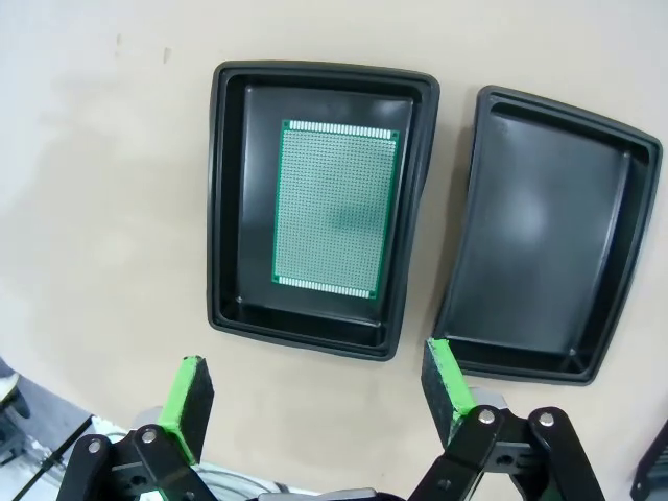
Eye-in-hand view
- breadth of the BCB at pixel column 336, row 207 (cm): 7.9
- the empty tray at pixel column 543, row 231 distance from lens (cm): 23.6
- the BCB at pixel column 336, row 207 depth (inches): 10.1
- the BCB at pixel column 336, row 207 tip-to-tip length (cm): 11.8
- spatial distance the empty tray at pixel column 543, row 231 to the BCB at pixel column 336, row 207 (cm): 14.6
